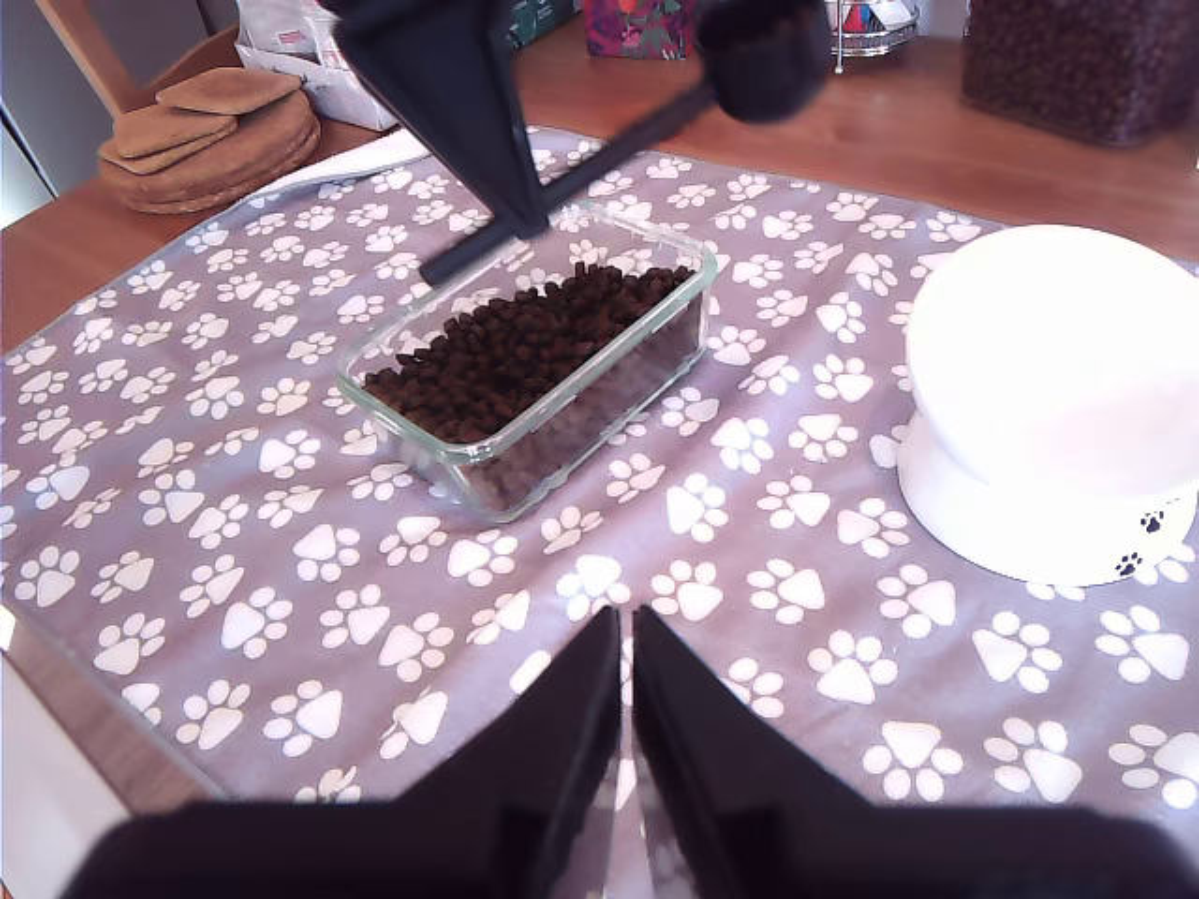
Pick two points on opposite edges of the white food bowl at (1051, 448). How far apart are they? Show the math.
Actual size ≈ 15.0 cm
Edges: (1041, 582), (1064, 226)
Apparent size = √((1064 − 1041)² + (582 − 226)²) = 357 px
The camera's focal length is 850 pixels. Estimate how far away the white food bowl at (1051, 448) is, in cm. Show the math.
Distance from the camera = focal length × actual size / apparent size = 850 × 15.0 / 357 = 35.7 cm
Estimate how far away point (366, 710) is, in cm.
35.7
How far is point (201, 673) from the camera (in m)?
0.380
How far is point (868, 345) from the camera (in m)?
0.465
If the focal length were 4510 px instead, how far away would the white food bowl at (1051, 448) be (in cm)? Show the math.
Distance from the camera = focal length × actual size / apparent size = 4510 × 15.0 / 357 = 189.5 cm
